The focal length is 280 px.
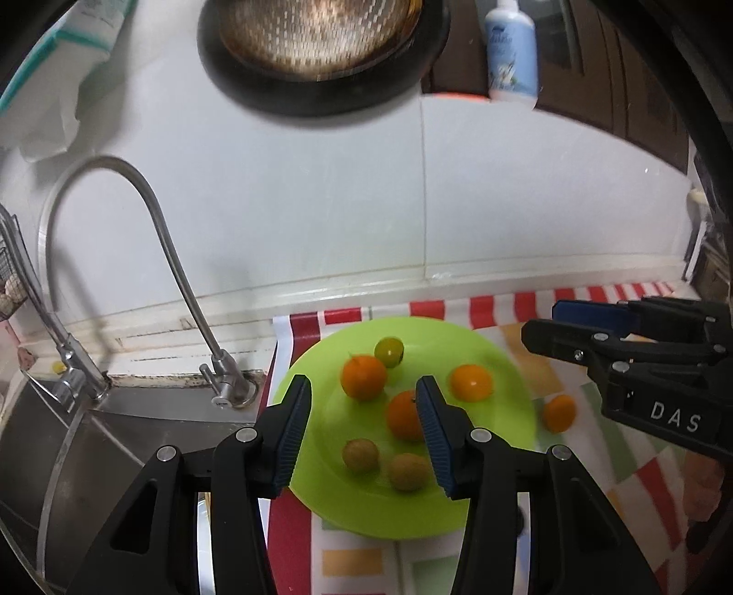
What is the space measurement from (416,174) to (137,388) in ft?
1.415

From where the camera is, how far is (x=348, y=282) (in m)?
0.310

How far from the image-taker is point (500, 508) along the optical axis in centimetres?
4.7

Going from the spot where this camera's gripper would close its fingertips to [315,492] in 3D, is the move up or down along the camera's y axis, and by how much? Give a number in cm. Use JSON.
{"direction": "down", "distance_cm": 8.8}

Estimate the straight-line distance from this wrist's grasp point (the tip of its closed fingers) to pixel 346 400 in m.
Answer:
0.115

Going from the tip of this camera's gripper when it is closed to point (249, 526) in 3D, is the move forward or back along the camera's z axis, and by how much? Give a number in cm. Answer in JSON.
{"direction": "back", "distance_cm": 9.0}

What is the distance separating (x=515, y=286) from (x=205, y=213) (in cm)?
36.4

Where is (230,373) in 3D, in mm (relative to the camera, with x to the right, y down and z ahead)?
(-130, 61, 248)

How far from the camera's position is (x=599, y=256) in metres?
0.312

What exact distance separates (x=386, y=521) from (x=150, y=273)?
362 millimetres

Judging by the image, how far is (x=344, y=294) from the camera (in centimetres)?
30.6

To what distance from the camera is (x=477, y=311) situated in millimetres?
311

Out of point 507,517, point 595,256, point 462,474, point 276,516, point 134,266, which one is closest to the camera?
point 507,517

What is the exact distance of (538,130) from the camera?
213mm

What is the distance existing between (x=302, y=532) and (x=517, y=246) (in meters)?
0.359

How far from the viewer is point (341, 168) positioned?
0.238m

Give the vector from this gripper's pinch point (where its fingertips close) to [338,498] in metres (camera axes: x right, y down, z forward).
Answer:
(-0.017, 0.090, 0.027)

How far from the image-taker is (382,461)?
7.32 inches

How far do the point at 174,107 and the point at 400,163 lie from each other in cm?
23.7

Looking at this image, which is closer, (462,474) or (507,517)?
(507,517)

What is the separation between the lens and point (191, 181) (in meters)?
0.224

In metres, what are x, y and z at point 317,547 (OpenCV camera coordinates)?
(-0.031, 0.160, 0.139)

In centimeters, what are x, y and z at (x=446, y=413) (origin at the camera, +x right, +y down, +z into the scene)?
(2.9, 3.6, 9.0)

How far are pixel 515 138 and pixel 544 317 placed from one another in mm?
218

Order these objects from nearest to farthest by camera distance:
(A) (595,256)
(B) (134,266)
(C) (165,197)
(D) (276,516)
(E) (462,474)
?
1. (E) (462,474)
2. (D) (276,516)
3. (C) (165,197)
4. (B) (134,266)
5. (A) (595,256)

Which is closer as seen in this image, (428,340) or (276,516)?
(276,516)

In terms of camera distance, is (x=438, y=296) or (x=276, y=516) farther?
(x=438, y=296)
